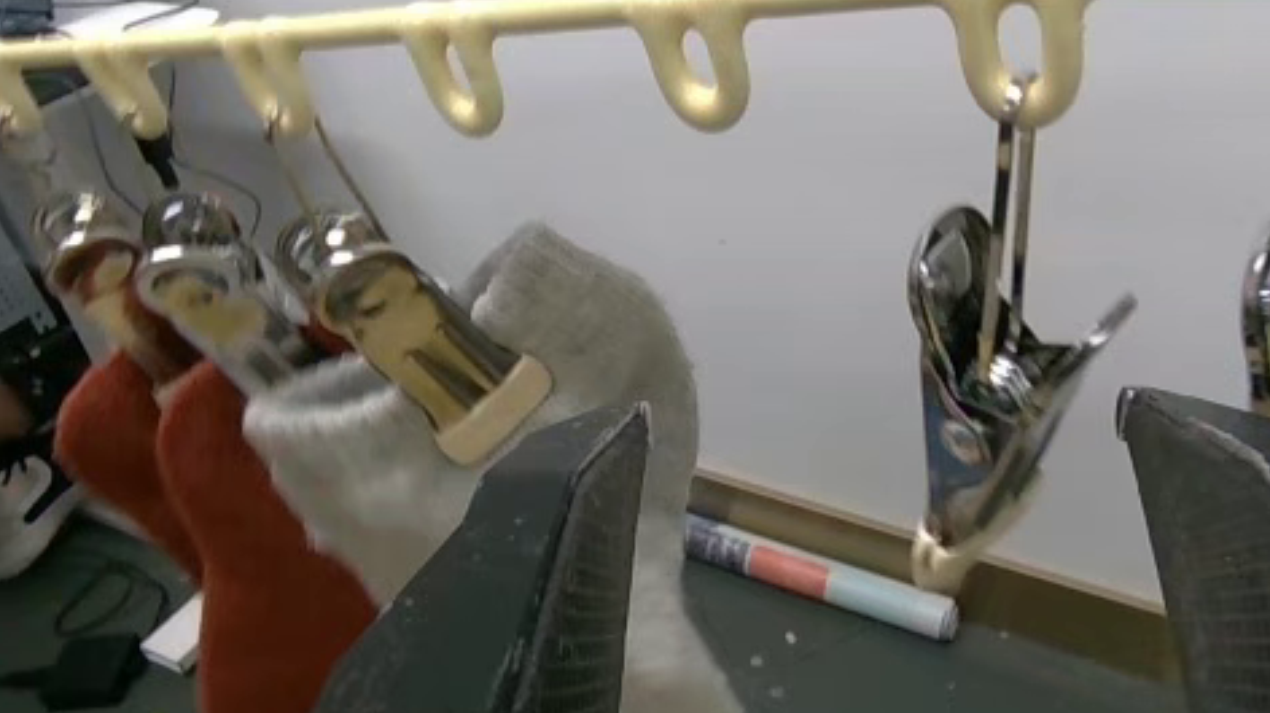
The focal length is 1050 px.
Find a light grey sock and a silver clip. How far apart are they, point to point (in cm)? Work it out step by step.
Light grey sock: pixel (359, 469), depth ≈ 19.1 cm
Silver clip: pixel (367, 291), depth ≈ 17.4 cm
Gap across the image ≈ 3.3 cm
Depth gap = 19.1 - 17.4 = 1.7 cm
Distance = √(gap across the image² + depth gap²) = √(3.3² + 1.7²) = 3.7 cm
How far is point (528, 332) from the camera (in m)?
0.190
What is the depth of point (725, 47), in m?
0.138
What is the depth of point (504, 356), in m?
0.189
